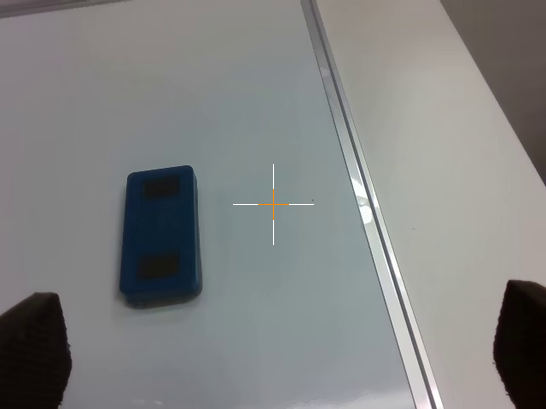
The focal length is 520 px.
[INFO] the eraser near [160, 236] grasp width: 5.5 centimetres.
